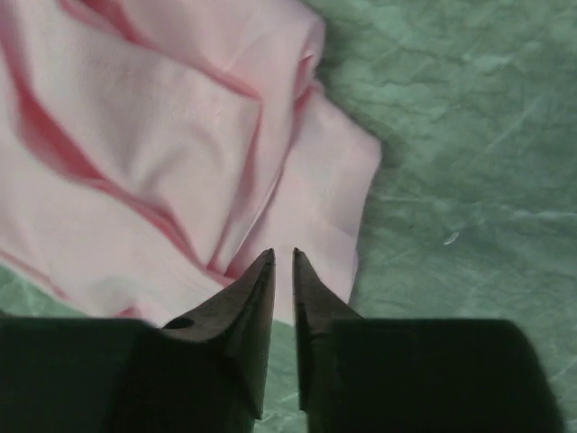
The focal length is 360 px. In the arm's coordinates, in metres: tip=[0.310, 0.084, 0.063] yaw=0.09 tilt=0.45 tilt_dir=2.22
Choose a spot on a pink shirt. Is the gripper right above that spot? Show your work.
Pink shirt: pixel (135, 135)
Spot straight below the gripper: (306, 211)
Error right in the picture: about -0.079 m
Error up in the picture: about 0.040 m
Picture right, in the arm's axes = (cos(yaw), sin(yaw)) = (cos(0.09), sin(0.09)) = (0.996, 0.090)
Picture up, in the arm's axes = (-sin(yaw), cos(yaw)) = (-0.090, 0.996)
Move = error right * picture right + error up * picture up = -0.079 * (0.996, 0.090) + 0.040 * (-0.090, 0.996) = (-0.082, 0.033) m
Goal = tip + move = (0.310, 0.084) + (-0.082, 0.033) = (0.228, 0.117) m
Length of the move = sqrt((-0.082)^2 + 0.033^2) = 0.088 m
Lined up (within 0.02 m)? 0.088 >= 0.02, so no
